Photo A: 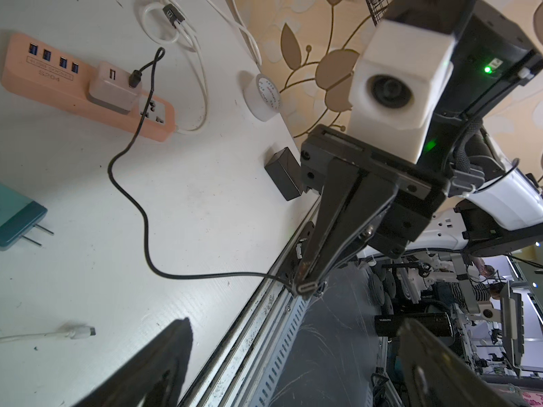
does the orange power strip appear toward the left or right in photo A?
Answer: left
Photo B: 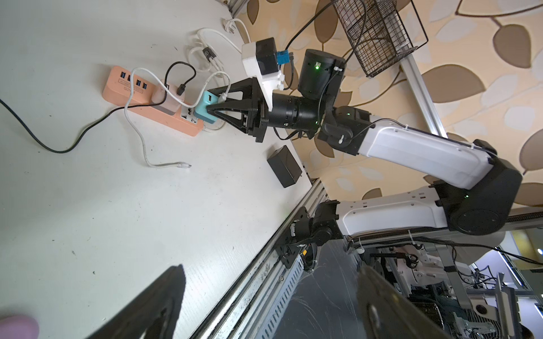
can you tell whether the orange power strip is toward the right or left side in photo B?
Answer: left
